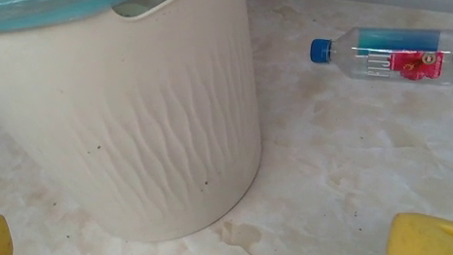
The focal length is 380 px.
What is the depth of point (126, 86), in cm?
23.6
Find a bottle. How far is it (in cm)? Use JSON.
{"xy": [427, 55], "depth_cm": 41.5}
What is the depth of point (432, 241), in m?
0.078
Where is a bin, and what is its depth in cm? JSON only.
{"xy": [134, 108], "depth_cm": 25.0}
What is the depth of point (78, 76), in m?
0.220
